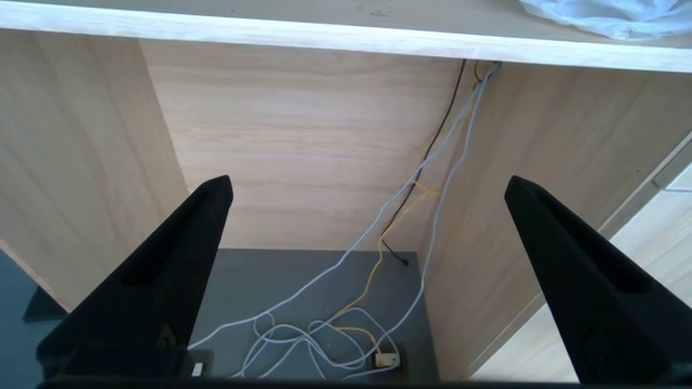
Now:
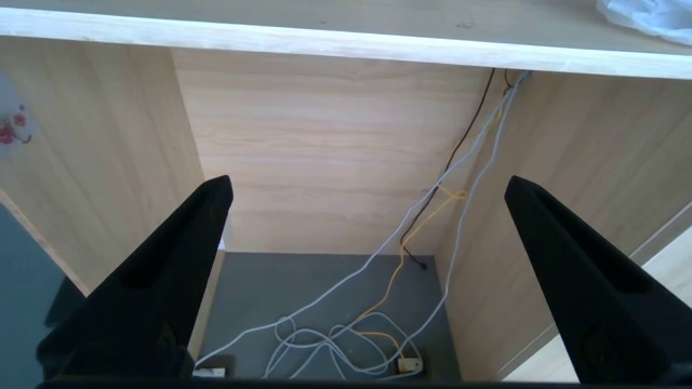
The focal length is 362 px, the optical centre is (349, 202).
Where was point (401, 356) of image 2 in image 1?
[378, 351]
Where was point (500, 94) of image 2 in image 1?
[470, 89]
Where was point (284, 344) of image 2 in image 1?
[262, 339]
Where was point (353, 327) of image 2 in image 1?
[331, 323]
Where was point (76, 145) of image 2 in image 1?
[30, 136]
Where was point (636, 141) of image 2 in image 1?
[589, 133]
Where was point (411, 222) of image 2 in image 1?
[390, 218]
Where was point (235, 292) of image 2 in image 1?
[215, 287]
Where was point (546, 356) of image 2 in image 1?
[513, 349]
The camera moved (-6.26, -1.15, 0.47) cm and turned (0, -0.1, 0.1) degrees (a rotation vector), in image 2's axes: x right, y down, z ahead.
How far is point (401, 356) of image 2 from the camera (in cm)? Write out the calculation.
Same point in image 1: (378, 351)
Lens distortion: small
With the camera's turn undone = (378, 351) rotated by (0, 0.1, -0.1) degrees = (379, 351)
Shift in x = 379 − 401 = -22 px
Pixels from centre = 379 − 349 = 30 px
Depth = (focal length × move right − pixels from centre × move ahead) ÷ shift = (362 × (-6.26) − 30 × 0.47) ÷ (-22) = (-2266.12 − 14.1) ÷ (-22) = -2280.22 ÷ (-22) = 103.6 cm
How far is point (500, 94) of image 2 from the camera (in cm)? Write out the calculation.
Same point in image 1: (470, 89)
Lens distortion: small
With the camera's turn undone = (470, 89) rotated by (0, 0.1, -0.1) degrees = (471, 89)
Shift in x = 471 − 500 = -29 px
Pixels from centre = 471 − 349 = 122 px
Depth = (focal length × move right − pixels from centre × move ahead) ÷ shift = (362 × (-6.26) − 122 × 0.47) ÷ (-29) = (-2266.12 − 57.34) ÷ (-29) = -2323.46 ÷ (-29) = 80.1 cm
